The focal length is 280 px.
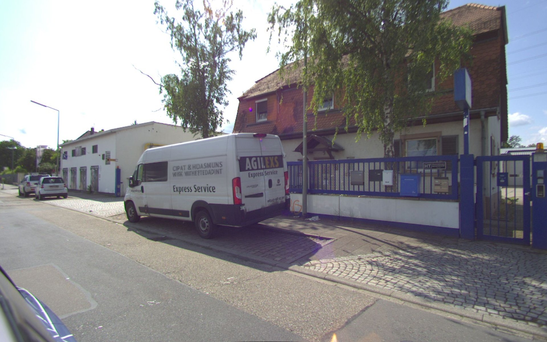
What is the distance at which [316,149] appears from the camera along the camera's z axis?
14.5m

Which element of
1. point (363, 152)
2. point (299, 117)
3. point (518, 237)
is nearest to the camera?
point (518, 237)

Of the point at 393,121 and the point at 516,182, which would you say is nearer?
the point at 516,182

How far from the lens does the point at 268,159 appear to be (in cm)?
726

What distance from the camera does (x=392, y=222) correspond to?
25.0ft

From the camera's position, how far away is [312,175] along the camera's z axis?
9.63 m

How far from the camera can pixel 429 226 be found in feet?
23.2

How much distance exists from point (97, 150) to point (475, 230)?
985 inches

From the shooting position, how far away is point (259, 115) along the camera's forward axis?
58.3 ft

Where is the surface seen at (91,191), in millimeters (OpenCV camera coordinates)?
(-14811, 1772, 23671)

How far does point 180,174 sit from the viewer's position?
764cm

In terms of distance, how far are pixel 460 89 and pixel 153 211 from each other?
8526 mm

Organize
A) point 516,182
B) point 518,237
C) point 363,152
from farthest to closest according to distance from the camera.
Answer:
1. point 363,152
2. point 518,237
3. point 516,182

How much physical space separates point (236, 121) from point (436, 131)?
11.9m

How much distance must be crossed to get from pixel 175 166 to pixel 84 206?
11197 mm

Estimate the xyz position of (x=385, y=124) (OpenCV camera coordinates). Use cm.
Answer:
(356, -136, 869)

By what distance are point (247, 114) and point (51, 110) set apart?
24.9 m

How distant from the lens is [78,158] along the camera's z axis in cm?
2639

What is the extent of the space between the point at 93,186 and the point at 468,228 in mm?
25410

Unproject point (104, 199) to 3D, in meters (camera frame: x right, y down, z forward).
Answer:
(-11.84, 2.04, 20.38)

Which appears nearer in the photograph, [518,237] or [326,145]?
[518,237]

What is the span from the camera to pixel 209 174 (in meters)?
6.89
